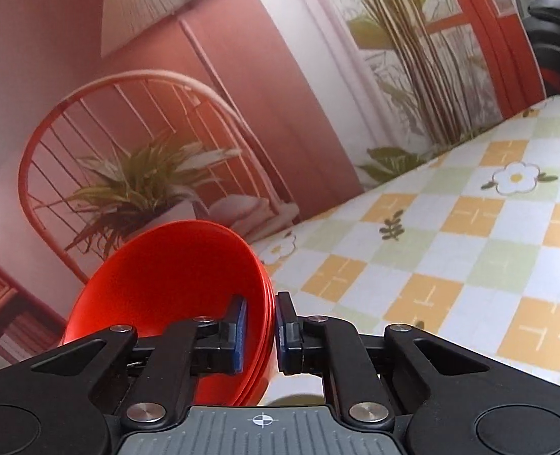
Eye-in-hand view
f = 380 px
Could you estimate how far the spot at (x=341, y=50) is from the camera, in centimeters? Approximately 50.4 cm.
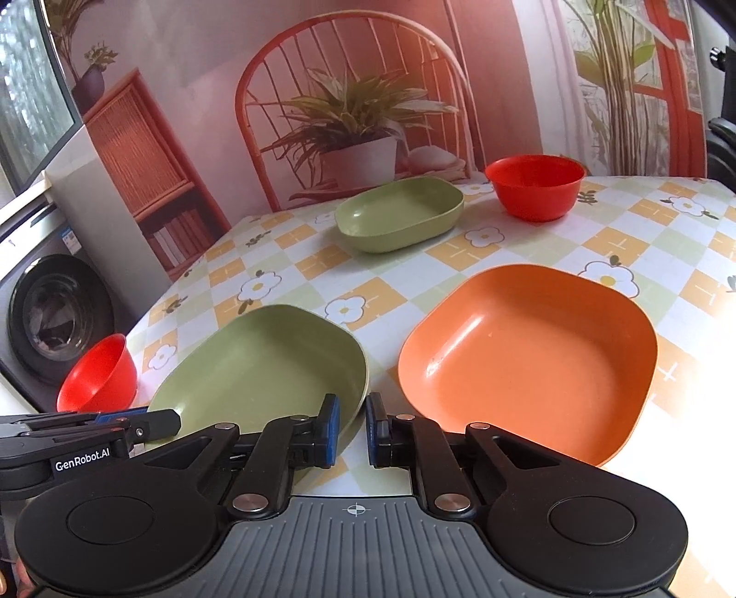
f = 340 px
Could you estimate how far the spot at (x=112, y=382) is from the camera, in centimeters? Approximately 26.5 cm.
